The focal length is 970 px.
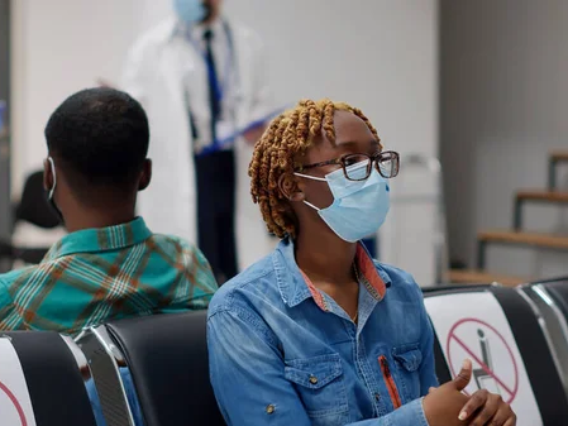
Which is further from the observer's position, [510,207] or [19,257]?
[510,207]

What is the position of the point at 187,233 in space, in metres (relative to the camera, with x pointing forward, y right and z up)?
(4.27, -0.42, -0.09)

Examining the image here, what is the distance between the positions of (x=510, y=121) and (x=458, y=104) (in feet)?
1.70

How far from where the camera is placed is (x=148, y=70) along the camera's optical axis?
4.25 metres

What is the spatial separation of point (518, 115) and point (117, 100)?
528cm

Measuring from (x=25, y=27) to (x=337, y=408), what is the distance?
519 cm

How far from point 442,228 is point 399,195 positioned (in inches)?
24.5

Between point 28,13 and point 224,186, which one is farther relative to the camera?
point 28,13

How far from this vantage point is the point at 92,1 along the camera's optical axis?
5.77 metres

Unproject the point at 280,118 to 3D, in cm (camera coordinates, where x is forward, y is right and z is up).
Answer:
(155, -1, 15)

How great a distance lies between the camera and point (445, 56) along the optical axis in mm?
7091

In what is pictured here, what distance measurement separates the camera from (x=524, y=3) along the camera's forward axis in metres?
6.49

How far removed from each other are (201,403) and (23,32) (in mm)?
5084

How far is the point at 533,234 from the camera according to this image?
6.03m

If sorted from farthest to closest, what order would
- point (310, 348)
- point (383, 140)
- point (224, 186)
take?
1. point (383, 140)
2. point (224, 186)
3. point (310, 348)

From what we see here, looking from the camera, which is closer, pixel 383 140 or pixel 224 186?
pixel 224 186

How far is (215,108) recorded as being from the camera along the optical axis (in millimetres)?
4248

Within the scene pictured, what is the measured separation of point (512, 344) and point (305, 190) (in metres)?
0.70

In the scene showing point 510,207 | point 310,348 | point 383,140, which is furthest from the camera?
point 510,207

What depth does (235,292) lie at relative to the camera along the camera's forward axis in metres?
1.44

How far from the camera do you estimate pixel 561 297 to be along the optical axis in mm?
2067

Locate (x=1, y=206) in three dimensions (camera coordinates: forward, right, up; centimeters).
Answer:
(626, -181, 4)

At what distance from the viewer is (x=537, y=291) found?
2098 millimetres
